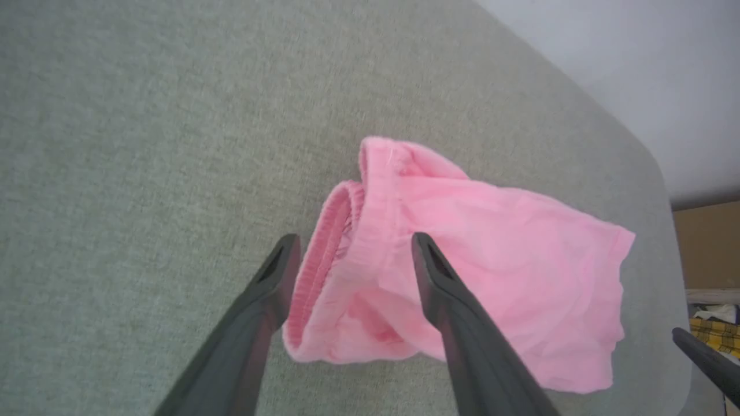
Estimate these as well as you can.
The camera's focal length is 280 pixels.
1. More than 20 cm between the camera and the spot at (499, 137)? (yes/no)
yes
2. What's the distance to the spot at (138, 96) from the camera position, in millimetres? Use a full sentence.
Along the camera's viewing axis, the spot at (138, 96) is 146 mm out.
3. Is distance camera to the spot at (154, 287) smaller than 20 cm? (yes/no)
yes
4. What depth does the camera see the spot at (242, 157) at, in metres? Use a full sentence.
The camera sees the spot at (242, 157) at a depth of 0.162 m.
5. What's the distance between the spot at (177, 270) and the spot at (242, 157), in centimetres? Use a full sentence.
Going straight from the spot at (177, 270) to the spot at (242, 157) covers 6.8 cm.
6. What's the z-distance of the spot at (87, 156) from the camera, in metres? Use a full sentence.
The depth of the spot at (87, 156) is 0.134 m.
